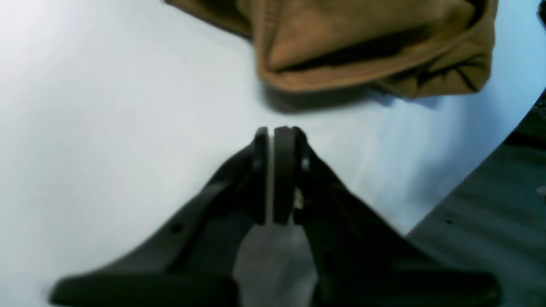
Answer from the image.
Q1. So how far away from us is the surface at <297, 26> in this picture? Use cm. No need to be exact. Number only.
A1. 11

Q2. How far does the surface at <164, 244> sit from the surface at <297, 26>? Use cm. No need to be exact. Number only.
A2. 10

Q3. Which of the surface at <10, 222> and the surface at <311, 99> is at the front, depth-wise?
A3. surface at <10, 222>

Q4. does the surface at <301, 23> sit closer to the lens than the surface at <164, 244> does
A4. no

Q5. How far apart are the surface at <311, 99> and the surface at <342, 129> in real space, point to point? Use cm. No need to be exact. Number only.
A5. 3

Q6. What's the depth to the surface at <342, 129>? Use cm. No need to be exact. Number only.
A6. 16

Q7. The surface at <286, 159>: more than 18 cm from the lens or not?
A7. no

